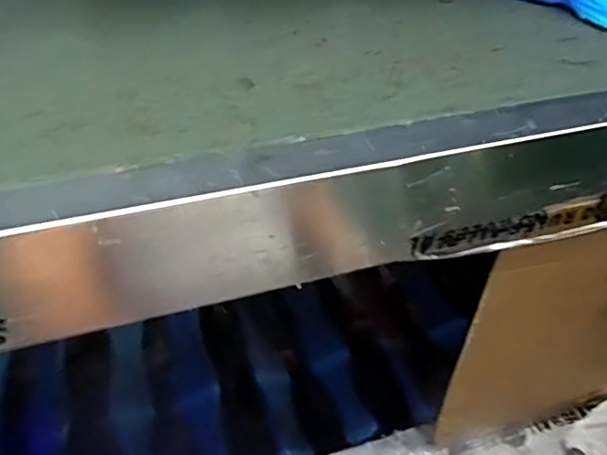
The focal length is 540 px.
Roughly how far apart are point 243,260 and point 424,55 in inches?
12.98

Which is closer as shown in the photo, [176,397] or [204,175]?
[204,175]

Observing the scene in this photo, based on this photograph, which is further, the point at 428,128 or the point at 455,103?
the point at 455,103

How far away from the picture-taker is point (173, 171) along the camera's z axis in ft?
1.071

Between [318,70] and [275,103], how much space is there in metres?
0.069

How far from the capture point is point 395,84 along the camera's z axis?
17.06 inches

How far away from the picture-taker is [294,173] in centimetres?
32.9

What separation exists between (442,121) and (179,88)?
19.7cm

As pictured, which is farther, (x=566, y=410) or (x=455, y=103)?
(x=566, y=410)

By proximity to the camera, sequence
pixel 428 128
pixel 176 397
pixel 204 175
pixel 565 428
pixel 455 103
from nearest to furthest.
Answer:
pixel 204 175 < pixel 428 128 < pixel 455 103 < pixel 565 428 < pixel 176 397

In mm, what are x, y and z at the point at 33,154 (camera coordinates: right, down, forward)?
(-174, -47, 343)

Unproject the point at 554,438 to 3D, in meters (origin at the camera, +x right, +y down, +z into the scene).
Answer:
(0.281, 0.237, 0.610)

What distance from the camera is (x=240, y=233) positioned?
672 mm

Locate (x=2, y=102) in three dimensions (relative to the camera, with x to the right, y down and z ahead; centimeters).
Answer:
(-22.1, -9.2, 39.2)

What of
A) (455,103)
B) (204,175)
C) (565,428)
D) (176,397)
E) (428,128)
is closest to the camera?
(204,175)

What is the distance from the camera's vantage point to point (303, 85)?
427mm

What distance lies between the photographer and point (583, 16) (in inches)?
20.53

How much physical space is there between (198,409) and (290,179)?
467mm

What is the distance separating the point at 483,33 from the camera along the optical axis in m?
0.507

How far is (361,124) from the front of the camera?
0.376 meters

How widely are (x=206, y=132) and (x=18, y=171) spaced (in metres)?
0.120

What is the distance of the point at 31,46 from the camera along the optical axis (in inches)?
18.23

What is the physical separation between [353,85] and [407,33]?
0.106m
